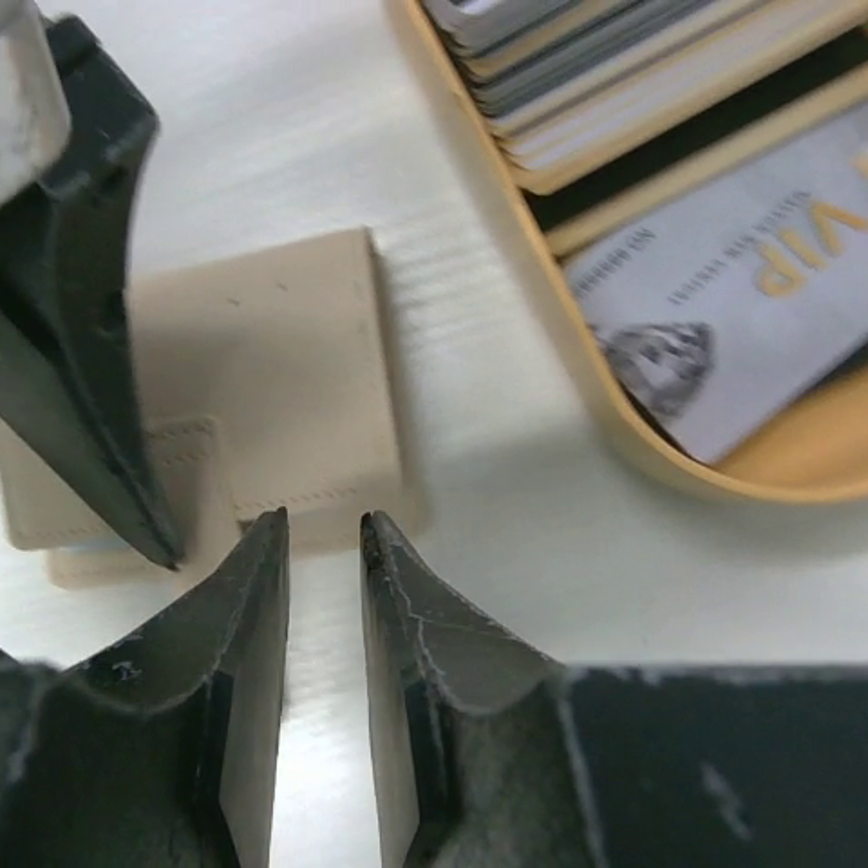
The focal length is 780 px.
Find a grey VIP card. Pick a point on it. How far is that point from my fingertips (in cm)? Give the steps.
Where the fingertips would meet: pixel (322, 525), depth ≈ 15.0 cm
Grey VIP card: pixel (736, 290), depth ≈ 17.5 cm
Forward = object depth - fingertip depth = 17.5 - 15.0 = 2.5 cm
Right of the fingertips ≈ 9.3 cm
Down from the fingertips ≈ -5.0 cm
Total distance = √(forward² + right² + down²) = √(2.5² + 9.3² + (-5.0)²) = 10.9 cm
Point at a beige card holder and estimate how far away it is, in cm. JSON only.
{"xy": [257, 326], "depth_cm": 19.3}
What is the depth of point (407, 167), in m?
0.21
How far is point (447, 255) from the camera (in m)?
0.20
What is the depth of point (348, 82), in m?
0.22
